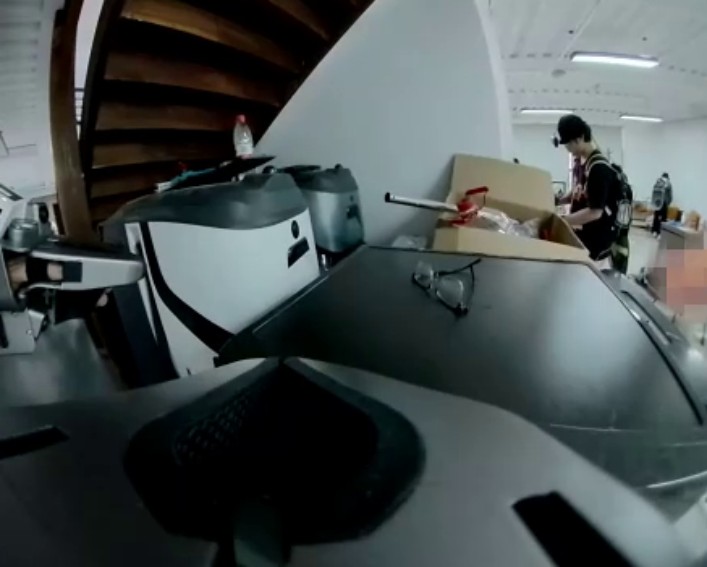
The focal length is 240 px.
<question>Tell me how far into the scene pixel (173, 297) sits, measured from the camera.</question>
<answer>503 millimeters</answer>
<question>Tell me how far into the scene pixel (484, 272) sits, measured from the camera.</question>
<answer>510 millimeters</answer>
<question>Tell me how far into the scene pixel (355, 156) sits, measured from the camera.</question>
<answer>1454 millimeters</answer>
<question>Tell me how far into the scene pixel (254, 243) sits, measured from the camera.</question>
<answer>508 millimeters</answer>
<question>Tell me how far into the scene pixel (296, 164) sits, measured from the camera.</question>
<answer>1574 millimeters</answer>
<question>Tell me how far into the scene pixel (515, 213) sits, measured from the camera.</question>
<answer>1177 millimeters</answer>
